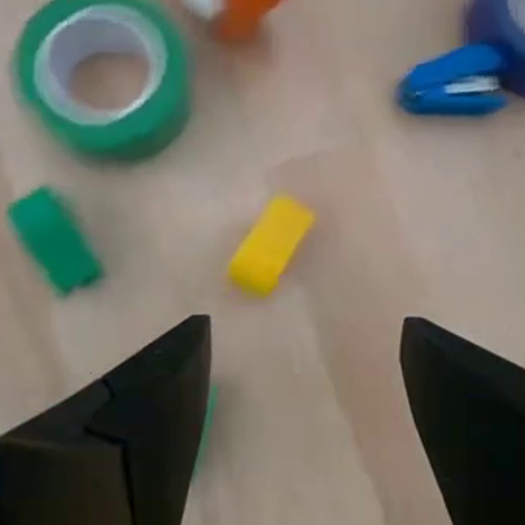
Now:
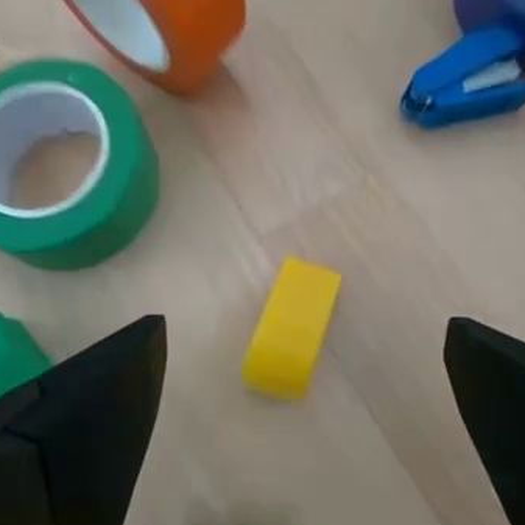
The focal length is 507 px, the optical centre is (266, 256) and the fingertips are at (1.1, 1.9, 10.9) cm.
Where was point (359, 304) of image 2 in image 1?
[325, 239]
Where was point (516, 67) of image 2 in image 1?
[496, 81]
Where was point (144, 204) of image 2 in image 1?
[175, 127]
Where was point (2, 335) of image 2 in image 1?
[51, 206]
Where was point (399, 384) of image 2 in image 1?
[340, 305]
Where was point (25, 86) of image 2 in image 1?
[99, 10]
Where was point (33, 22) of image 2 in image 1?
out of view
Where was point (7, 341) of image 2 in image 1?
[54, 212]
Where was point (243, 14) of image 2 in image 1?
out of view
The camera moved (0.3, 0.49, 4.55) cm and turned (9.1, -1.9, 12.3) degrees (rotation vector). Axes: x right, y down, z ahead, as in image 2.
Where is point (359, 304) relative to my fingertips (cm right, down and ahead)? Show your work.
Match in image 1: (325, 239)
Lens distortion: small
Without the rotation = (325, 239) rotated by (-9.1, 1.9, -12.3) degrees = (346, 305)
Shift in x = 346 - 359 = -13 px
Pixels from centre = 346 - 266 = 80 px
Depth = (focal length · move right - pixels from centre · move ahead) / shift = (507 · 0.3 - 80 · 4.55) / (-13) = (152.1 - 364) / (-13) = -211.9 / (-13) = 16.3 cm
Right of the camera = (x - centre x) · depth / focal length = (359 - 266) · 16.3 / 507 = 3.0 cm
Down from the camera = (y - centre y) · depth / focal length = (304 - 256) · 16.3 / 507 = 1.5 cm
From the fingertips = (right, down, depth) - fingertips = (3.0, 1.5, 16.3) - (1.1, 1.9, 10.9) = (1.9, -0.4, 5.4) cm
If I closed now, would that point be between the fingertips? no
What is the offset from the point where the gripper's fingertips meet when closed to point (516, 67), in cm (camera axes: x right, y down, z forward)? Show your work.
Match in image 1: (496, 81)
Lens distortion: small
Without the rotation = (496, 81) rotated by (-9.1, 1.9, -12.3) degrees = (472, 120)
Shift in y = 120 - 67 = 53 px
Pixels from centre = 120 - 256 = -136 px
Depth = (focal length · move down - pixels from centre · move ahead) / shift = (507 · 0.49 - (-136) · 4.55) / 53 = (248.43 - (-618.8)) / 53 = 867.23 / 53 = 16.4 cm
Right of the camera = (x - centre x) · depth / focal length = (516 - 266) · 16.4 / 507 = 8.1 cm
Down from the camera = (y - centre y) · depth / focal length = (67 - 256) · 16.4 / 507 = -6.1 cm
From the fingertips = (right, down, depth) - fingertips = (8.1, -6.1, 16.4) - (1.1, 1.9, 10.9) = (7.0, -8.0, 5.5) cm
If I closed now, would that point be between the fingertips? no
